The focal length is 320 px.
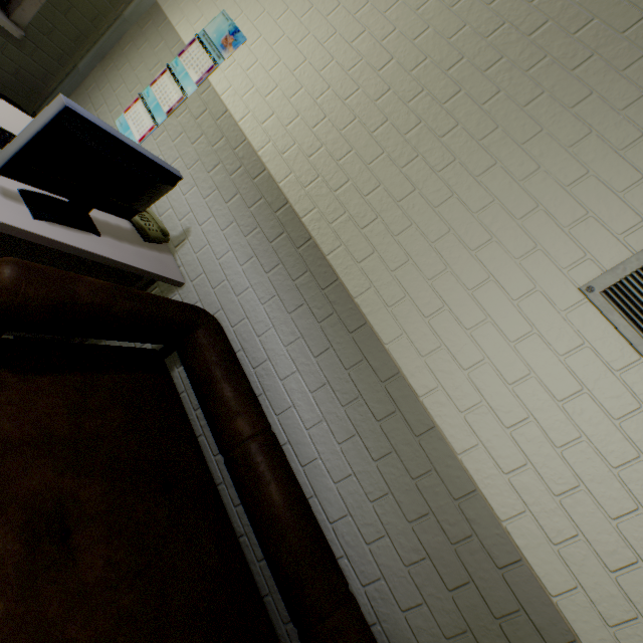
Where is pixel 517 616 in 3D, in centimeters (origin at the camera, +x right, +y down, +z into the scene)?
(67, 100, 109)

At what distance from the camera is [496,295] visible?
4.10ft

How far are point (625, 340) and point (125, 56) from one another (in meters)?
3.31

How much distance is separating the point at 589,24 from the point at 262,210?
5.07ft

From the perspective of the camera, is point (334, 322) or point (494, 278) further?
point (334, 322)

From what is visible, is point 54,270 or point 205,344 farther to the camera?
point 205,344

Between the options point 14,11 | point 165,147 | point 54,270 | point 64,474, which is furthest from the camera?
point 14,11

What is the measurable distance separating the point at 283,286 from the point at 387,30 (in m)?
1.35

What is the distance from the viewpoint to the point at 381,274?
4.66ft

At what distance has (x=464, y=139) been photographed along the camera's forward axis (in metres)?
1.38

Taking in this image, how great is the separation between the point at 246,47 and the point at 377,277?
1.63m

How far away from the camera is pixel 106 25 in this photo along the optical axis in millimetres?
2393

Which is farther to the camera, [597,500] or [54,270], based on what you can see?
[597,500]

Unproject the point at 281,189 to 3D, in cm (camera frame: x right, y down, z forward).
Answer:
(-21, -68, 166)

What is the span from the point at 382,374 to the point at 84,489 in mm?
1146

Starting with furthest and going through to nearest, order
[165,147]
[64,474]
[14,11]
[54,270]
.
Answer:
[14,11] > [165,147] > [64,474] > [54,270]

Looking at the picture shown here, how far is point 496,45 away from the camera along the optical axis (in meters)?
1.38

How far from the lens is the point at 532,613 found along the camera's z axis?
3.55 ft

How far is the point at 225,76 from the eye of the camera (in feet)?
6.26

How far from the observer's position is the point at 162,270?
166 centimetres

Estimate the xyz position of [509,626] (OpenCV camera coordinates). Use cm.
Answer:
(64, 104, 110)

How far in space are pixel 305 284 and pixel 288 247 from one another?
0.72 ft

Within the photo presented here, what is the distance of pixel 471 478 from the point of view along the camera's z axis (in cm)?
120
